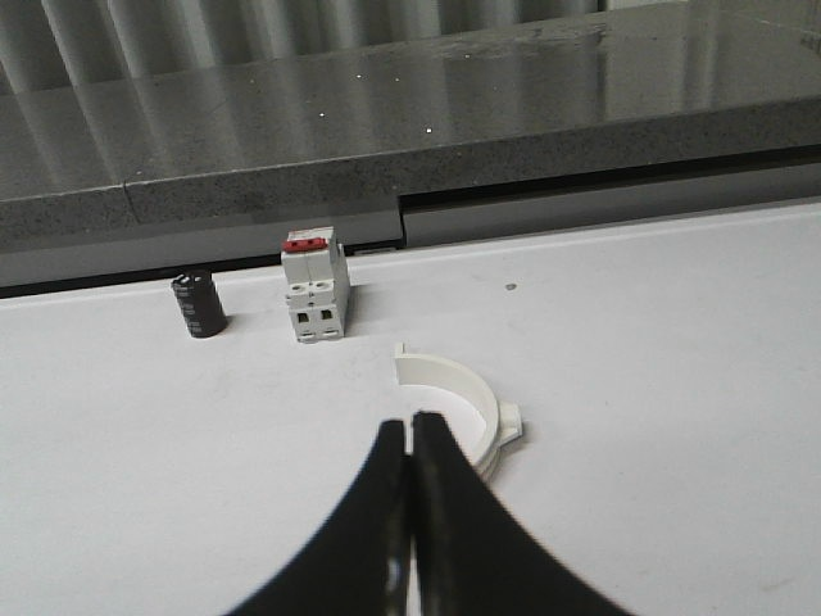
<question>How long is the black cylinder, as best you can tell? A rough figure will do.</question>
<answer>5cm.</answer>
